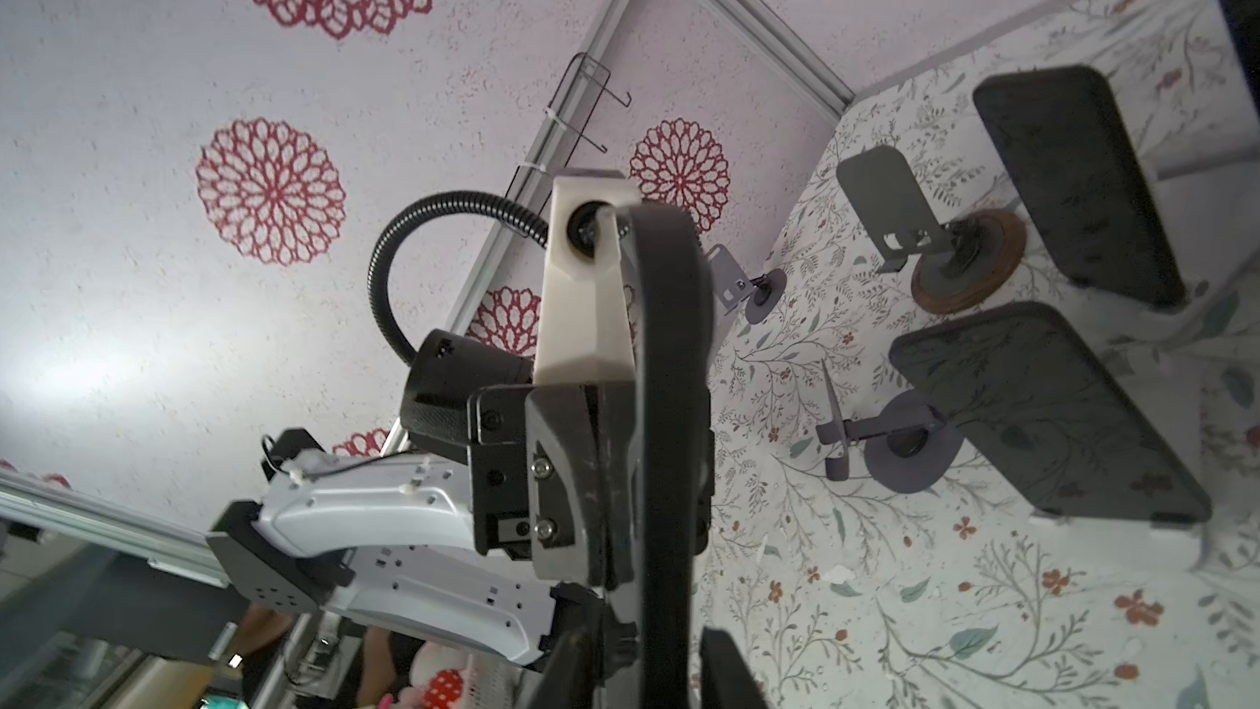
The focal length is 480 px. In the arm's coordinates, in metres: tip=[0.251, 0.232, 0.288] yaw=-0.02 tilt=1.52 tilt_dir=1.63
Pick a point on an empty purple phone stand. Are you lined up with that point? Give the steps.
Empty purple phone stand: at (889, 441)
Where the gripper would land if lowered vertically: below the image
Error right in the image ≈ -0.017 m
Error up in the image ≈ 0.260 m
Image right, in the arm's axes = (cos(yaw), sin(yaw)) = (cos(-0.02), sin(-0.02)) = (1.000, -0.020)
Image up, in the arm's axes = (-sin(yaw), cos(yaw)) = (0.020, 1.000)
Move = error right * image right + error up * image up = -0.017 * (1.000, -0.020) + 0.260 * (0.020, 1.000) = (-0.012, 0.260) m
Target = tip + move = (0.251, 0.232) + (-0.012, 0.260) = (0.239, 0.492) m
Length of the move = sqrt((-0.012)^2 + 0.260^2) = 0.260 m
Lined up (within 0.02 m)? 0.260 >= 0.02, so no
